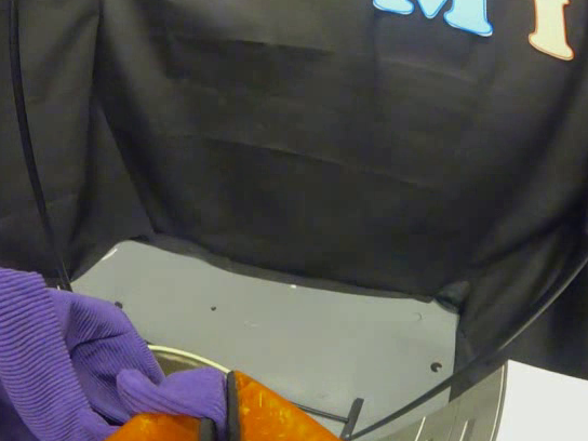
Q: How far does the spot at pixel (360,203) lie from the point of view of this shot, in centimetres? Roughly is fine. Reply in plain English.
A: The spot at pixel (360,203) is at a depth of 113 cm.
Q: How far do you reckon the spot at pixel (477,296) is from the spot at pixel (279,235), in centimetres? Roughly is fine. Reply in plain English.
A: distance from the spot at pixel (477,296) to the spot at pixel (279,235) is roughly 87 cm
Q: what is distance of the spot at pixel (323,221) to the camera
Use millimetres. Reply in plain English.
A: The camera sees the spot at pixel (323,221) at a depth of 1182 mm.
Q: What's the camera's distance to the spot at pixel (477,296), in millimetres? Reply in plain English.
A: Seen from the camera, the spot at pixel (477,296) lies at a depth of 1256 mm.
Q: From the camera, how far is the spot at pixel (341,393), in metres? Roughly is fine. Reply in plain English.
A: The spot at pixel (341,393) has a depth from the camera of 0.95 m.
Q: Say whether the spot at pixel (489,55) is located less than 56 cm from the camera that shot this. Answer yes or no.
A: No
